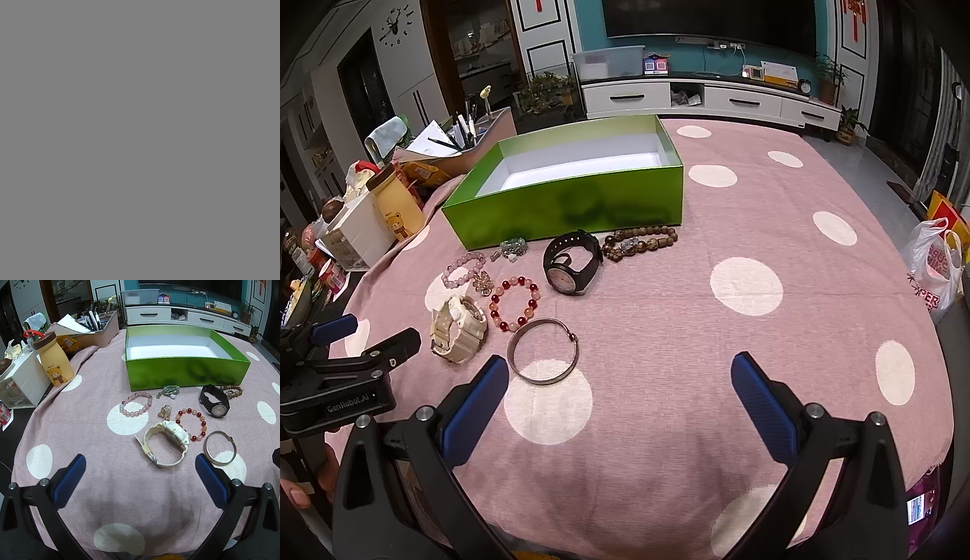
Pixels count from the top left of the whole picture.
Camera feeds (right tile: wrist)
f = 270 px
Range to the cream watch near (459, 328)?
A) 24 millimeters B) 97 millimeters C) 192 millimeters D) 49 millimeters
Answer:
C)
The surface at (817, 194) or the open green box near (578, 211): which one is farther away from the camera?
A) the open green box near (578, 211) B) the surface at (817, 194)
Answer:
B)
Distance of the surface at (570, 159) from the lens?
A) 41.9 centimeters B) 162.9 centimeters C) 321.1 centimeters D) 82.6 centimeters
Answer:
A)
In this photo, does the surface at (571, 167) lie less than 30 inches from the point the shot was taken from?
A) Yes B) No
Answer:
A)
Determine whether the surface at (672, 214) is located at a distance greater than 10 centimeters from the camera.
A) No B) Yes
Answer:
B)
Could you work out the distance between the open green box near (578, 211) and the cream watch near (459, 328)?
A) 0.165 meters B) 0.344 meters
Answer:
A)
